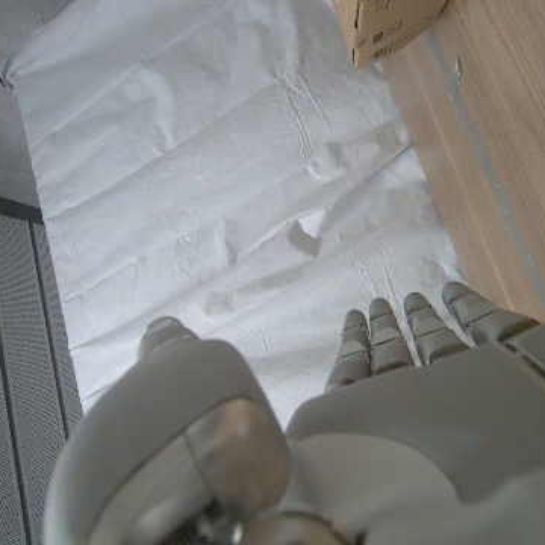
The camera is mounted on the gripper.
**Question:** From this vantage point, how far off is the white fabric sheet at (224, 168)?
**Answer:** Around 712 mm.

